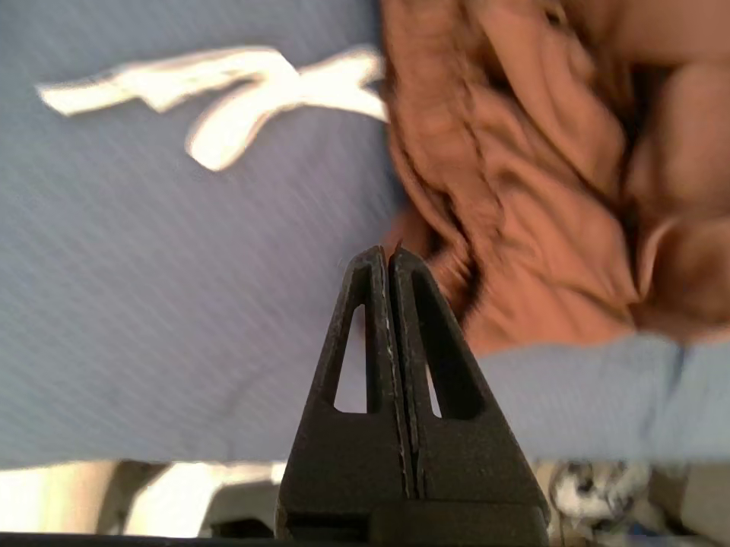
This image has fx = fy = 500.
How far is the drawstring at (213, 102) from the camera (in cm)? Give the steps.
Actual span ~ 5.5 cm
Opposite edges: (204, 51), (225, 167)
Span in the image = sqrt((225 - 204)**2 + (167 - 51)**2) = 118 px
Distance = focal length * actual span / span in the image = 500 * 5.5 / 118 = 23.3 cm
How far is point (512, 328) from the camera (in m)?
0.271
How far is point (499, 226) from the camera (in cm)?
25.4
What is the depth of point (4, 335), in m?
0.242
